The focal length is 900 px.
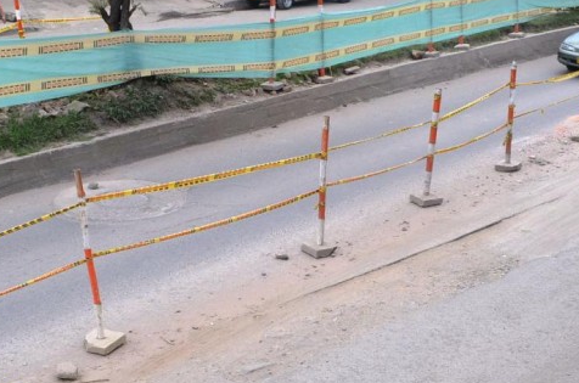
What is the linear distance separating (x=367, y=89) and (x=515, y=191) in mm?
6132

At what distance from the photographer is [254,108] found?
51.5 ft

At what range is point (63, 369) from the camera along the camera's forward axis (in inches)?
297

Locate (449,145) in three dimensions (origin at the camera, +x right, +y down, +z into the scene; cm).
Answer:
(260, -75, 1457)

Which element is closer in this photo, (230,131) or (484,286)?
(484,286)

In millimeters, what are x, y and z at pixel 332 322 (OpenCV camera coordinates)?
(409, 1237, 8463)

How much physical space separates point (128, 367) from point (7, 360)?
107cm

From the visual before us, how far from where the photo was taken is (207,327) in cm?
847

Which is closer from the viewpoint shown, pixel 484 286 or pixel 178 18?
pixel 484 286

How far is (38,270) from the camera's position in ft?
32.5

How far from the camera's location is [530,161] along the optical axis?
44.8 ft

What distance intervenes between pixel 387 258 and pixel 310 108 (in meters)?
7.08

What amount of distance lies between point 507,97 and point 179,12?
13.8 m

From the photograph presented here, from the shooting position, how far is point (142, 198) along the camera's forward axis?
40.5ft

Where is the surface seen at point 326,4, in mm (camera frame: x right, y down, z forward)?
(1270, -6223, 30461)

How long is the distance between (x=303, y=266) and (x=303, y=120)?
265 inches

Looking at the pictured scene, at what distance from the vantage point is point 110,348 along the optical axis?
7.98 meters

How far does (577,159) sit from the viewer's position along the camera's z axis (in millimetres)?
13703

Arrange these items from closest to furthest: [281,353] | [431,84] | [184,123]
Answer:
[281,353]
[184,123]
[431,84]

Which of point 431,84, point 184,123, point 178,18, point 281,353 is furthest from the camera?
point 178,18

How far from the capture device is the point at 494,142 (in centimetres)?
1463

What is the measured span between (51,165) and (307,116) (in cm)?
520

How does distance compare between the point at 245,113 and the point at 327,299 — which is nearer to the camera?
the point at 327,299
